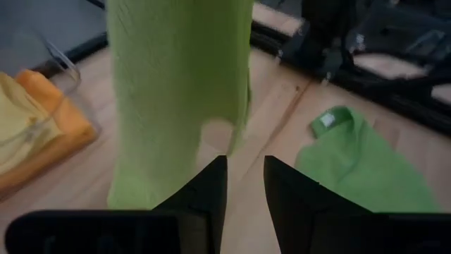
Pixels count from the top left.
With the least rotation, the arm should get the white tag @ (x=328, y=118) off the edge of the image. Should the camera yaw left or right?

Left

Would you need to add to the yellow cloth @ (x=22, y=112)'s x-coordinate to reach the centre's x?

Yes

